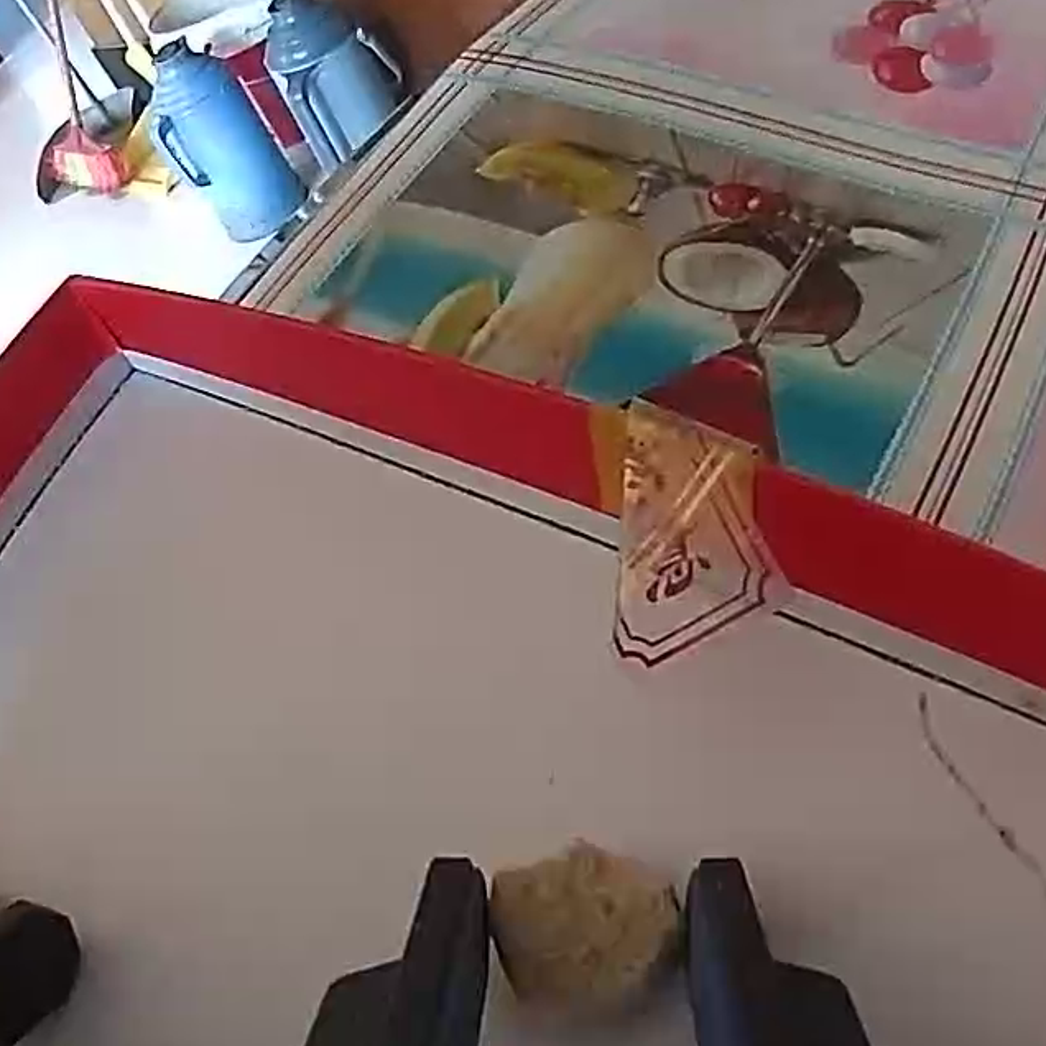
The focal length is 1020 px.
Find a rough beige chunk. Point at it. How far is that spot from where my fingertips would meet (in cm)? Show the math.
Where the fingertips would meet: pixel (592, 905), depth ≈ 12.9 cm
Rough beige chunk: pixel (581, 921), depth ≈ 11.6 cm
Forward = object depth - fingertip depth = 11.6 - 12.9 = -1.3 cm
Right of the fingertips ≈ -0.1 cm
Down from the fingertips ≈ -0.2 cm
Straight-line distance = √(forward² + right² + down²) = √((-1.3)² + (-0.1)² + (-0.2)²) = 1.3 cm
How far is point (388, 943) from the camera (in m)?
0.13
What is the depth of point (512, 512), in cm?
15.7
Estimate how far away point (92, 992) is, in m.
0.14
